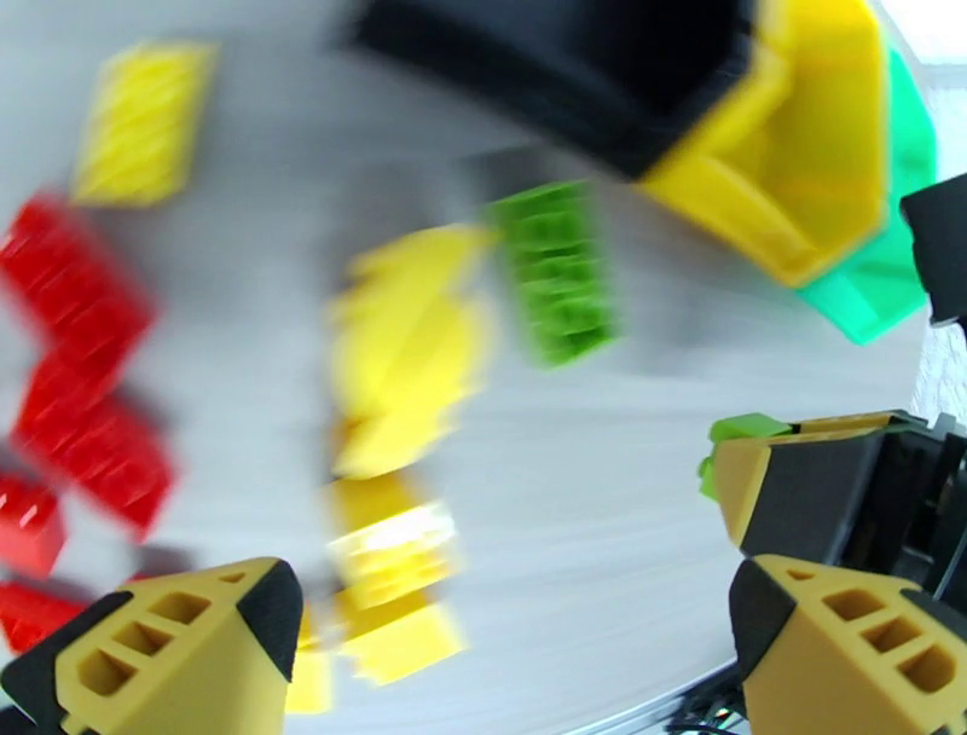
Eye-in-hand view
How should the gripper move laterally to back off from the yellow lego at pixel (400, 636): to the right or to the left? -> right
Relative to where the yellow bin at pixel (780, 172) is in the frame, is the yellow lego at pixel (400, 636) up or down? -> down
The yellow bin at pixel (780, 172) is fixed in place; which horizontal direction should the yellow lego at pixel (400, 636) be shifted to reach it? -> right
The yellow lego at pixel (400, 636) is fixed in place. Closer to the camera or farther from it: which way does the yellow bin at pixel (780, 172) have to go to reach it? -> closer
